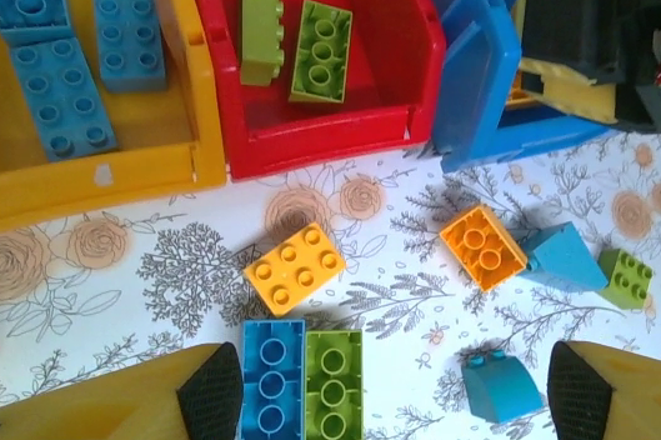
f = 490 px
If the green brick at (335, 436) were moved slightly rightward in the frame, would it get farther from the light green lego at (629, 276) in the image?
No
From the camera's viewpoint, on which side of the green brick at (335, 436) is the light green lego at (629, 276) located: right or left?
Right
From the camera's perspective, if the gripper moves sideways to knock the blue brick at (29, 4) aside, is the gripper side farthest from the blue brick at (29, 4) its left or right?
Right
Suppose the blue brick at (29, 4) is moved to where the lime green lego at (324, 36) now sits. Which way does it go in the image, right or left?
Right
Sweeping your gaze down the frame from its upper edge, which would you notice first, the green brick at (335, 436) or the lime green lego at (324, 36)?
The lime green lego
